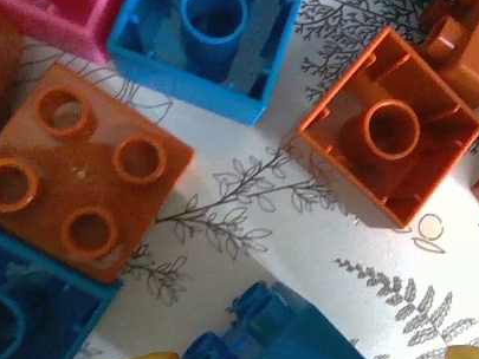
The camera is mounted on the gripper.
Moving sideways, through which edge could the orange brick @ [78, 174] leave the frame after the shorter trip: right or left?
A. right B. left
Answer: B. left
The orange brick @ [78, 174] would fall on which page of a book spread, right or left, if the image is printed mirrored?
A. left B. right
Answer: B. right
